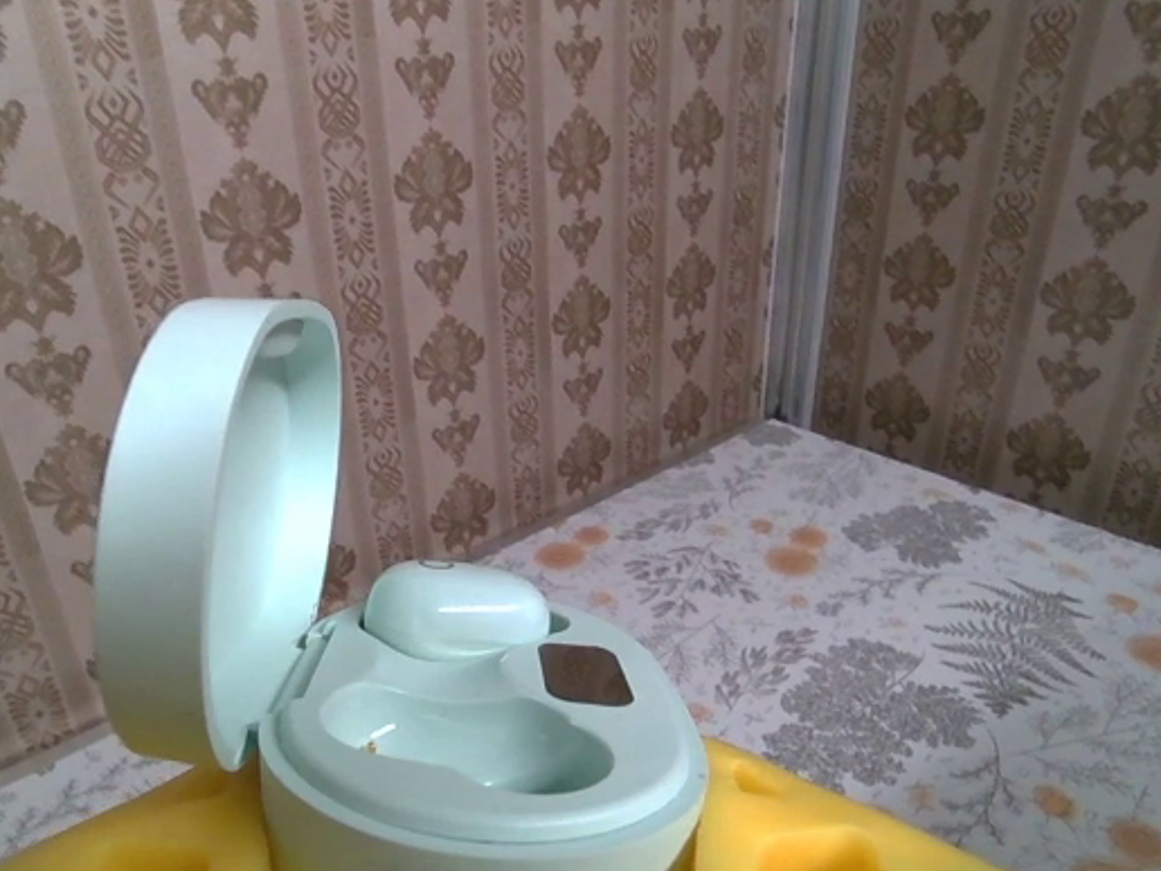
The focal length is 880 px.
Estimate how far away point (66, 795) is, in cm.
52.6
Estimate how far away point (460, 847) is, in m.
0.060
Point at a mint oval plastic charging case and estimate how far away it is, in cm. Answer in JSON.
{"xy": [482, 820], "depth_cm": 6.1}
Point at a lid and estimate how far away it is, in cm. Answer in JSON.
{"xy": [257, 505], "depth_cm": 9.8}
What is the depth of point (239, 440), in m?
0.091
